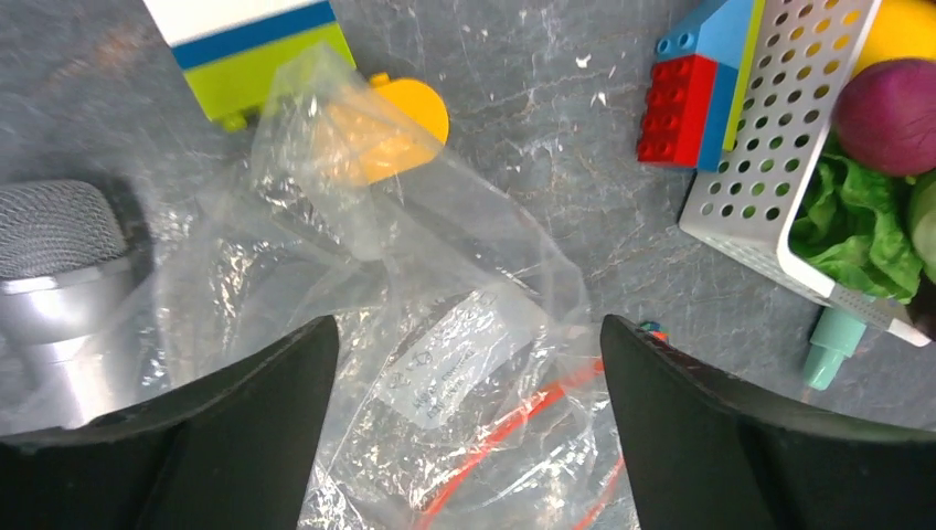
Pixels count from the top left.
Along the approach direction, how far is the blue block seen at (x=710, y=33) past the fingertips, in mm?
Approximately 201 millimeters
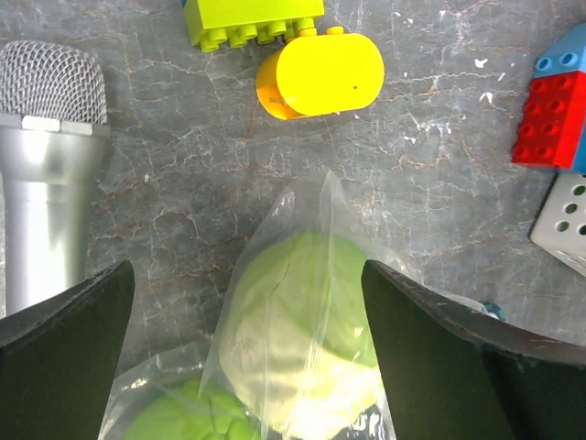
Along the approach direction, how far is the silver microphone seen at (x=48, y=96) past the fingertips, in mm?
Approximately 52 millimeters
